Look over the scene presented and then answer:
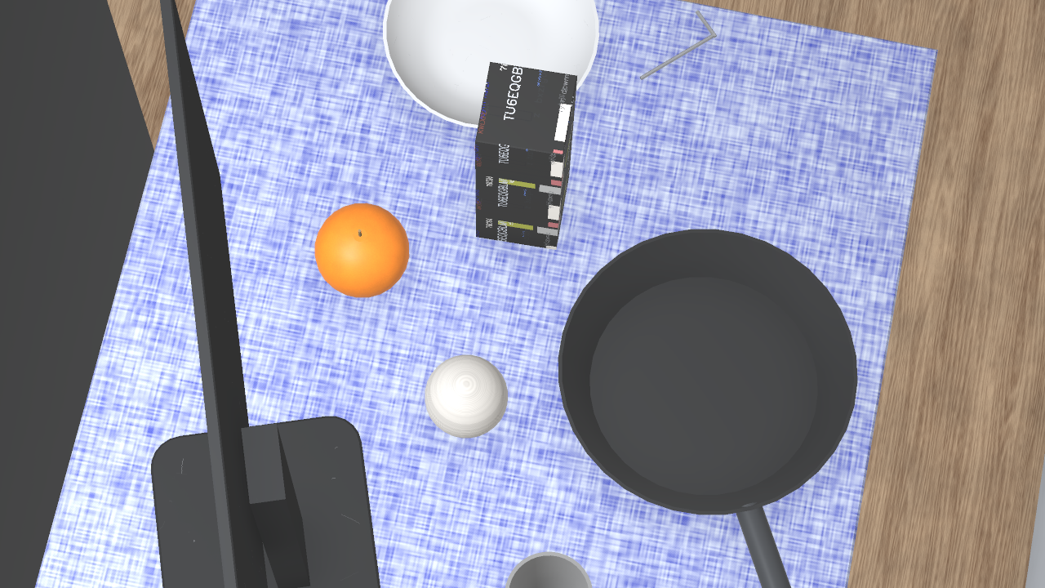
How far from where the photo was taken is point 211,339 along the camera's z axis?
163.3 cm

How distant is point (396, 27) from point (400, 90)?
0.053 metres

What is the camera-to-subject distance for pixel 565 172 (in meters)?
2.071

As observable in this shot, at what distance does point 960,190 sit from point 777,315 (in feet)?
2.738

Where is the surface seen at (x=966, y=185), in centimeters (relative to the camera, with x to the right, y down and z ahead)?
(49.7, -12.1, 291.6)

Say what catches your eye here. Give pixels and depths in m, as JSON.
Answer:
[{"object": "hex key", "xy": [687, 50], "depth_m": 2.218}, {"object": "bowl", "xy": [478, 34], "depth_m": 2.219}]

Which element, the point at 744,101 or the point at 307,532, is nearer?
the point at 307,532

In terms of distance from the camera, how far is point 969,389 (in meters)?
2.838

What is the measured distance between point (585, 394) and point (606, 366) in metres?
0.033

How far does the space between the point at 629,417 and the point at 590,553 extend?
11.6 centimetres

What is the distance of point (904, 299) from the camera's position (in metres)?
2.871

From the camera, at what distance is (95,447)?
2099 millimetres

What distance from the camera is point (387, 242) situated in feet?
6.858

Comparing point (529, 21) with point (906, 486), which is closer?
point (529, 21)

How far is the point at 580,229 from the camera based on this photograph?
216.7 cm

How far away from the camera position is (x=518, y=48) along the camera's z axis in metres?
2.215

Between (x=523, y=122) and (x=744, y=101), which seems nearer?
(x=523, y=122)

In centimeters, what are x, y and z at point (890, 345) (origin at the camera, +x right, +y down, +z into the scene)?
(40.3, 5.6, 285.3)
